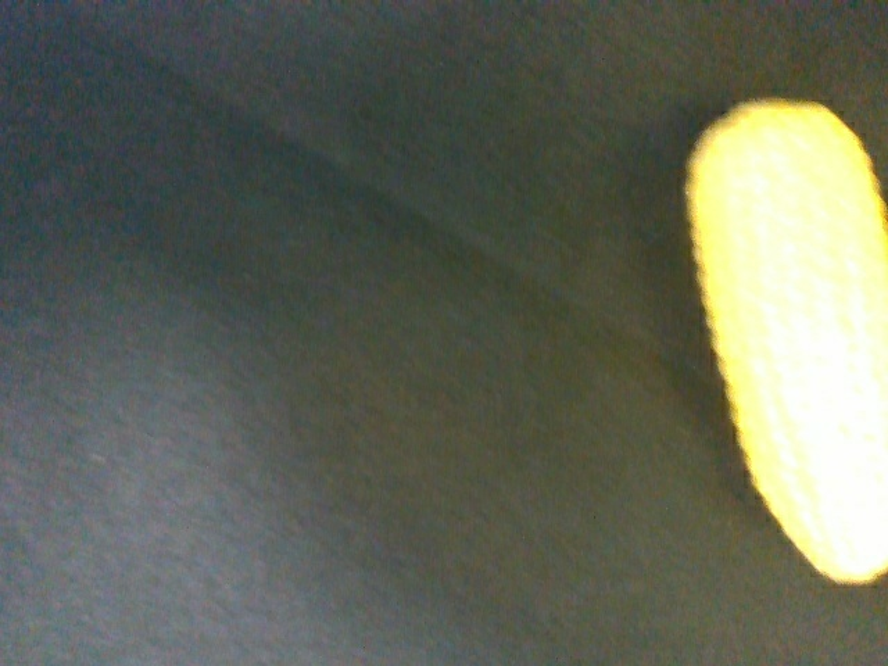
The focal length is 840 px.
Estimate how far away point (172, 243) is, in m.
0.189
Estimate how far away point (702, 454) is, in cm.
18.5
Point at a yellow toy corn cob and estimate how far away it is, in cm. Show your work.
Position in the image: (784, 201)
Opposite edges: (771, 100), (837, 581)
Apparent size = sqrt((837 - 771)^2 + (581 - 100)^2) = 486 px
Real size ≈ 9.6 cm
Distance from the camera = focal length * real size / apparent size = 840 * 9.6 / 486 = 16.6 cm
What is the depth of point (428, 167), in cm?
18.7
